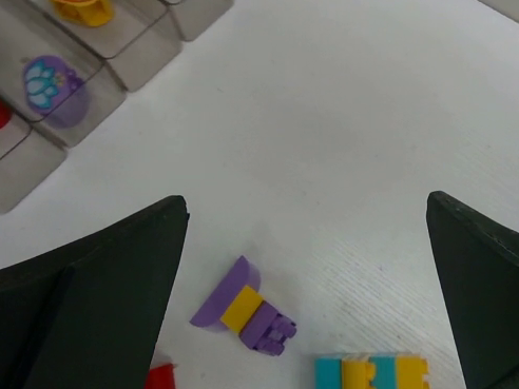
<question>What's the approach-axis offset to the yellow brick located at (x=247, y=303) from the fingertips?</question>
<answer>Approximately 3.2 cm.</answer>
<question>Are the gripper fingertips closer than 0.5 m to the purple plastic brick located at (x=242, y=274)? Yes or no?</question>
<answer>yes</answer>
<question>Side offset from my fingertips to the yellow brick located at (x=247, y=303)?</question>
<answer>5.0 cm left to line up with the yellow brick located at (x=247, y=303).</answer>
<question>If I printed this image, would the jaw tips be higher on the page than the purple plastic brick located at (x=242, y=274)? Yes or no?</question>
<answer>Yes.</answer>
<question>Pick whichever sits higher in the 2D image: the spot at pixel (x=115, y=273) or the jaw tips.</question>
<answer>The jaw tips are higher in the 2D image.</answer>
